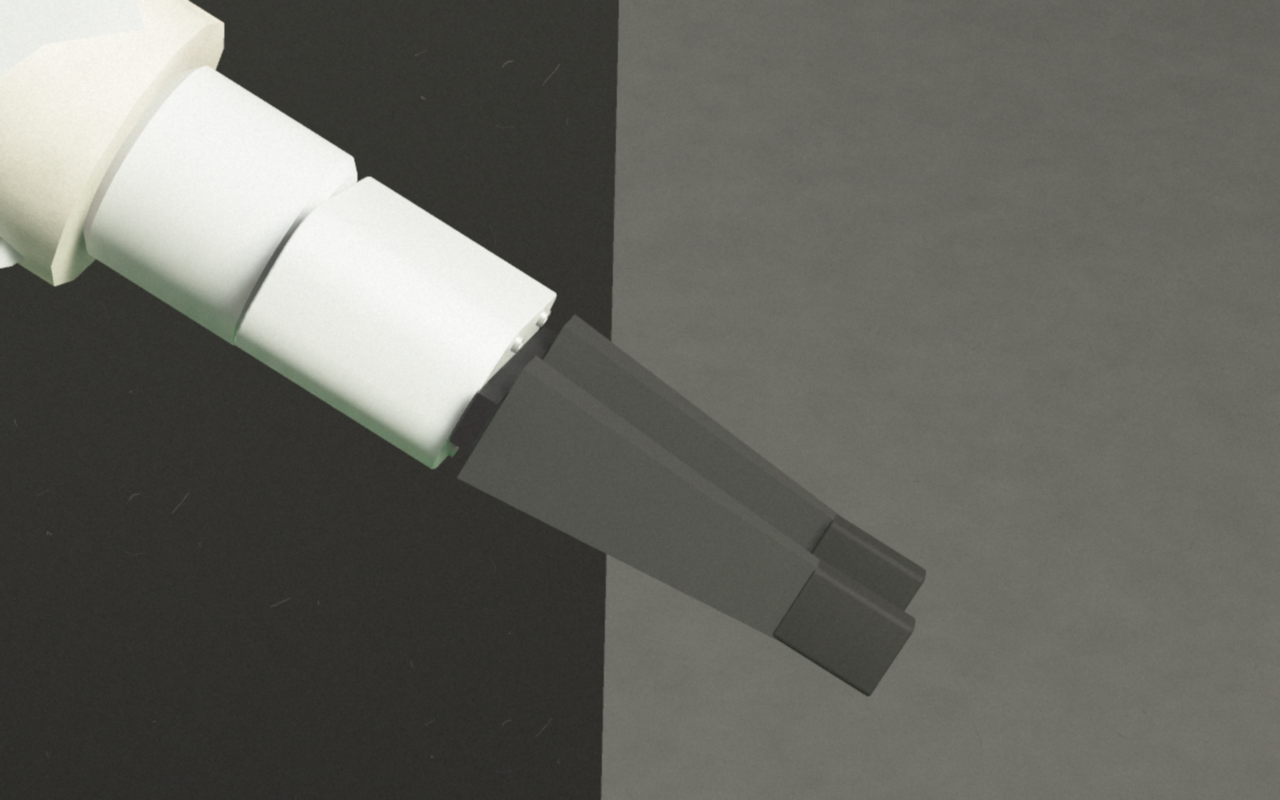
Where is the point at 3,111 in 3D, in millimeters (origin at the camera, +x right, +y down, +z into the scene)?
(-147, -67, 715)

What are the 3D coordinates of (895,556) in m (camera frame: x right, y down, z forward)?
(0.063, 0.039, 0.766)

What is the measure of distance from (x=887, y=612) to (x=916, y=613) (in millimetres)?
1837

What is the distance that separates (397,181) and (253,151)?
61.2cm

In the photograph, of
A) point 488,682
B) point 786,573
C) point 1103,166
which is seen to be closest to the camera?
point 786,573

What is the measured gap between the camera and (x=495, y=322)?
2.354ft

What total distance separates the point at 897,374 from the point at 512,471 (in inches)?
85.55

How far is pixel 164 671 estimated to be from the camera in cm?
141.4

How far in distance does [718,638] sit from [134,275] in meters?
1.79

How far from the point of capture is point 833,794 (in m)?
2.34

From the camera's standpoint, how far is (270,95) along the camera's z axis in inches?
50.86

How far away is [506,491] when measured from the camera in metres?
0.72

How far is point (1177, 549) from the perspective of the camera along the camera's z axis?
2635 mm

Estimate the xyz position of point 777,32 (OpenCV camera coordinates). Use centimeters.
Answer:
(15.7, -41.8, 351.8)

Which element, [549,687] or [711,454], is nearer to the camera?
[711,454]

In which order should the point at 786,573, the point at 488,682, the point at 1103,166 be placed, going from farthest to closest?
the point at 1103,166
the point at 488,682
the point at 786,573

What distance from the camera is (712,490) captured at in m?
0.72

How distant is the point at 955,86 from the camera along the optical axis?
3407mm

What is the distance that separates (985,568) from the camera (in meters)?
2.60

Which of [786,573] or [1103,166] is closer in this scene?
[786,573]

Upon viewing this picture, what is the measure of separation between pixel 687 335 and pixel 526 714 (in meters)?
1.42

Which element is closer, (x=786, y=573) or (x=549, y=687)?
(x=786, y=573)
